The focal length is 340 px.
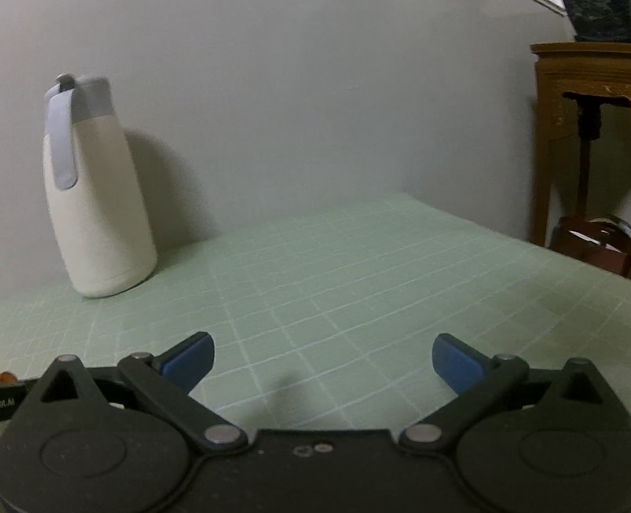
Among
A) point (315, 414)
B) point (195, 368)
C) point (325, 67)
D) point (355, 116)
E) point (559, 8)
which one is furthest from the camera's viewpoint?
point (559, 8)

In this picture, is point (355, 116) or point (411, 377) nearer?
point (411, 377)

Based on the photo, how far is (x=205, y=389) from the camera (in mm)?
212

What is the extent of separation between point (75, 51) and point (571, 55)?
90.6 cm

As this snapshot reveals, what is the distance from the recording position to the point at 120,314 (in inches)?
12.55

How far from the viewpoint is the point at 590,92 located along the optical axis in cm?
46.7

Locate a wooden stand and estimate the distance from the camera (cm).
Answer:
(546, 112), 58.5 cm

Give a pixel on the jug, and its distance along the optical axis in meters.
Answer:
[97, 201], 0.321 meters

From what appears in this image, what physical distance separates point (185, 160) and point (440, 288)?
395mm

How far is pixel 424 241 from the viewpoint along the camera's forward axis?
1.319ft

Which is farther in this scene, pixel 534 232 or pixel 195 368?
pixel 534 232

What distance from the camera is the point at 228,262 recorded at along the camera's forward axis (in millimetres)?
414

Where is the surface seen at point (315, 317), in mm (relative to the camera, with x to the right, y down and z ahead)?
(0, 51, 282)

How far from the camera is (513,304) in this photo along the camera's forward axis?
249 mm

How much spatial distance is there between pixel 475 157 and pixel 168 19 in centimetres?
66.0

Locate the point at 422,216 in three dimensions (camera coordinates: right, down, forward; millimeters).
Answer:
(160, -60, 493)

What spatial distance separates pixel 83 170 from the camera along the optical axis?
30.1 centimetres

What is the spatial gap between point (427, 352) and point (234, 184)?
1.303 feet

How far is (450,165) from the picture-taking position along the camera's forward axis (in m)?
0.655
